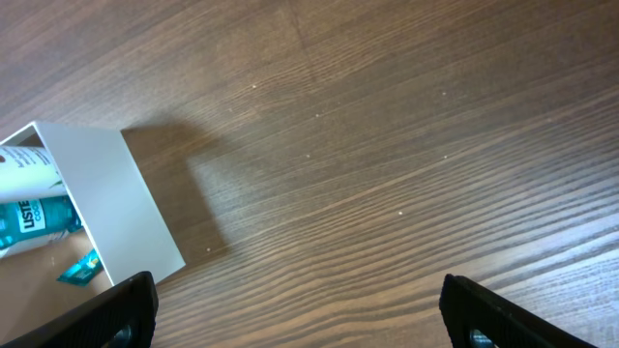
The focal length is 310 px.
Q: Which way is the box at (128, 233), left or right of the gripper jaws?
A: left
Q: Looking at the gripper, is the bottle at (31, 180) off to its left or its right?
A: left
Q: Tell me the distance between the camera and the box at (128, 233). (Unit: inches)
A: 12.4
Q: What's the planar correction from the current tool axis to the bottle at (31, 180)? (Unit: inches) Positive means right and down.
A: (-9.6, 1.9)
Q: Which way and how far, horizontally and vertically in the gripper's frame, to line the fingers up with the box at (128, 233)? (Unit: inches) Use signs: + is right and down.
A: (-7.2, 4.5)
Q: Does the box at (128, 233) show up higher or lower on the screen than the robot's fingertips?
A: higher
